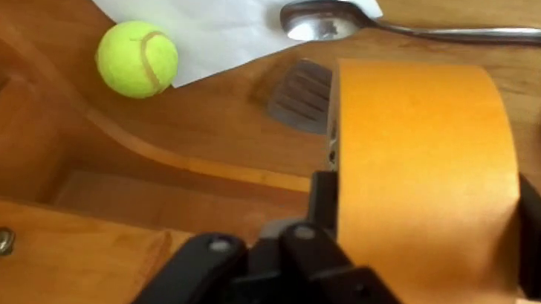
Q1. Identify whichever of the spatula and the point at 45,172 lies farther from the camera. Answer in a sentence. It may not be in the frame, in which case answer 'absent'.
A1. The farther one is the point at 45,172.

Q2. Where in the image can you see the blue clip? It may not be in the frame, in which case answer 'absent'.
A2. absent

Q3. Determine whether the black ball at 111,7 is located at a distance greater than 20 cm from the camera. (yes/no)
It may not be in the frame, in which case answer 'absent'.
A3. absent

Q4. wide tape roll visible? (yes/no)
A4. Yes

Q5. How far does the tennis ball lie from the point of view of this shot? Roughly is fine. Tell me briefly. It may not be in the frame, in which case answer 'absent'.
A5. Around 42 cm.

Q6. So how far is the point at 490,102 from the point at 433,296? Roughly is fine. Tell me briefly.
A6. 6 cm or so.

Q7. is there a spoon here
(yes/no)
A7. Yes

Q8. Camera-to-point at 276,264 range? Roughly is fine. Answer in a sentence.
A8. Its depth is about 12 cm.

